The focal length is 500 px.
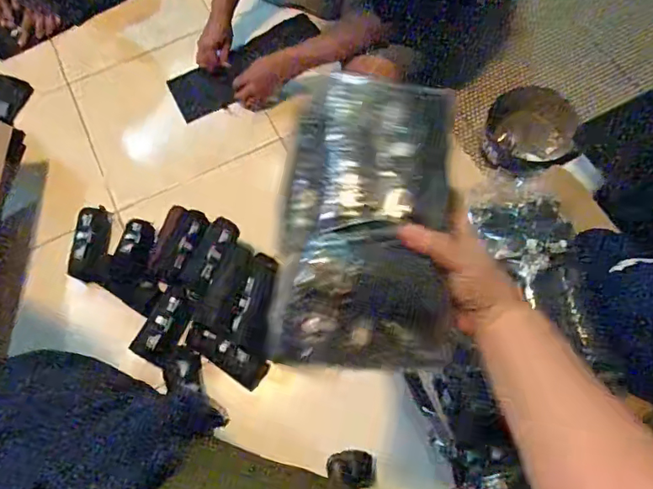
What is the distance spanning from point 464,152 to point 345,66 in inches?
12.20

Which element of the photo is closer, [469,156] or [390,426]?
[390,426]

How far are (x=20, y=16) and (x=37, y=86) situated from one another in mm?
185

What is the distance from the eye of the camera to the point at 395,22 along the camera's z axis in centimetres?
102.4

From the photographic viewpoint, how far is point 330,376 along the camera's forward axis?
90.8cm

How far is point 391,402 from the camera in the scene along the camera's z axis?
0.88 metres

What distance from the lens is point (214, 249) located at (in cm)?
96.6

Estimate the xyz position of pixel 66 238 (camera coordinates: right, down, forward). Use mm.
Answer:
(-577, -14, 1118)

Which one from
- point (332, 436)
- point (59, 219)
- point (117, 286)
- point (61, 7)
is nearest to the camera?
point (332, 436)

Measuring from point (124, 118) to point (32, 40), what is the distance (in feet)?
0.97

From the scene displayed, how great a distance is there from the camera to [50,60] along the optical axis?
1232 mm

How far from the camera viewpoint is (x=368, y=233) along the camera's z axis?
1.402ft

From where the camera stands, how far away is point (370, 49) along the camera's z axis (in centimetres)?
105.4

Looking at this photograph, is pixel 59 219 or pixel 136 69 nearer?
pixel 59 219

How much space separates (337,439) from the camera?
0.87 meters

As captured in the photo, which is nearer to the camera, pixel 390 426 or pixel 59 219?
pixel 390 426

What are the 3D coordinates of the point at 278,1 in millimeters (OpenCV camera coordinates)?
(-120, -603, 1249)

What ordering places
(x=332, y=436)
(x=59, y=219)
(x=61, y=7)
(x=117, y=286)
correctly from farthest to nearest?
(x=61, y=7), (x=59, y=219), (x=117, y=286), (x=332, y=436)

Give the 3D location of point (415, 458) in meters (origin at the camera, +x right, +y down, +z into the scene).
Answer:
(0.152, 0.366, 0.864)

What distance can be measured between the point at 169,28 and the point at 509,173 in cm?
93.5

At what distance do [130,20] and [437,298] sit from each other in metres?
1.24

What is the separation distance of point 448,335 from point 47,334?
0.96m

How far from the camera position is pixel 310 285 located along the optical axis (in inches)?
16.87
